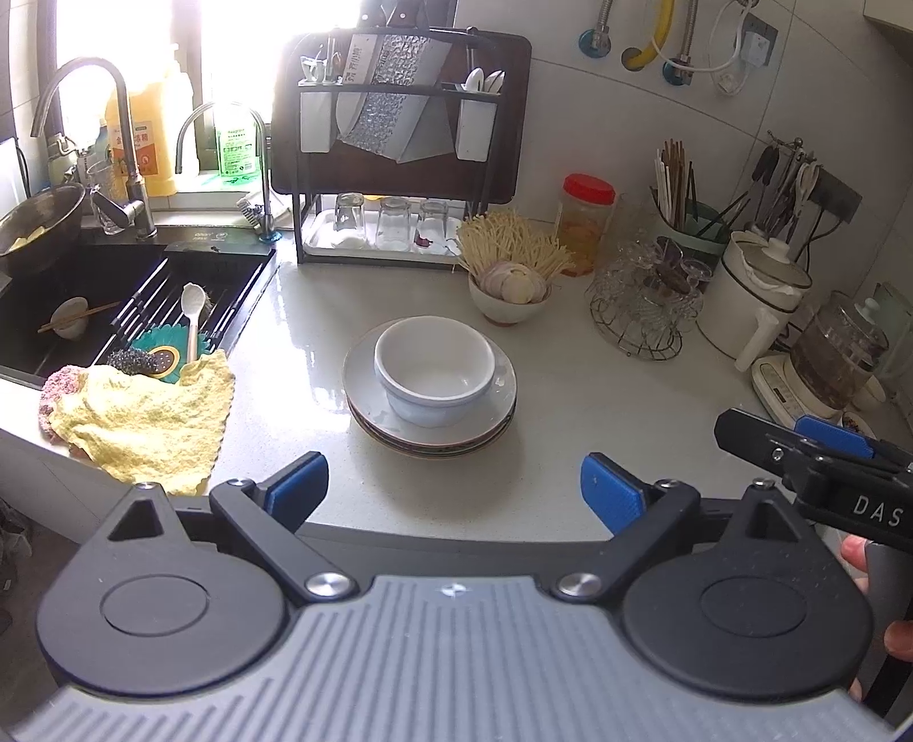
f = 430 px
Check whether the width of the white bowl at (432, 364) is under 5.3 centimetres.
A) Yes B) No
B) No

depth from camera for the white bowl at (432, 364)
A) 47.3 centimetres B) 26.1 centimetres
A) 47.3 centimetres

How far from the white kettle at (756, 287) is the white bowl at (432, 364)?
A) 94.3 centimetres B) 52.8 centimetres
B) 52.8 centimetres

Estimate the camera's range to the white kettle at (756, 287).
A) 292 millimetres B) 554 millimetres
B) 554 millimetres

